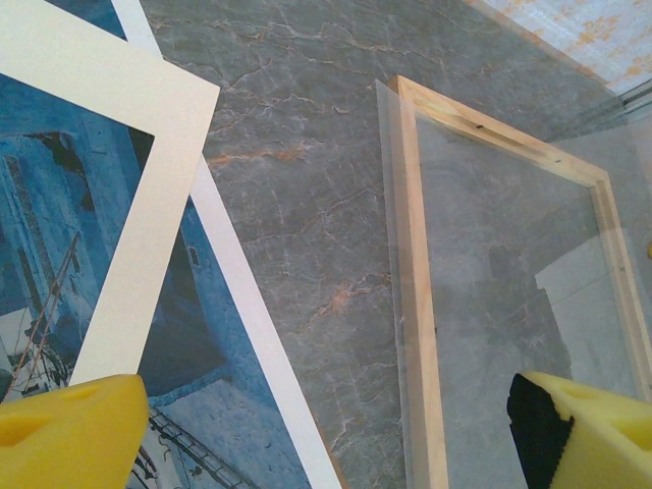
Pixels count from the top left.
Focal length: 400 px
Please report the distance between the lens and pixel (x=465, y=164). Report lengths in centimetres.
36.1 centimetres.
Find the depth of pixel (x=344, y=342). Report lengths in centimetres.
24.6 centimetres.
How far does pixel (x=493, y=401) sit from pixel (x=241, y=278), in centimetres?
21.4 centimetres.
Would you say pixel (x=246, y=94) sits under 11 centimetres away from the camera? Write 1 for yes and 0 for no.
0
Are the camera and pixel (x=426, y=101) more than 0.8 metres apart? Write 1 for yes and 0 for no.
0
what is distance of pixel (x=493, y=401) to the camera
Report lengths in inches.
11.8 inches.
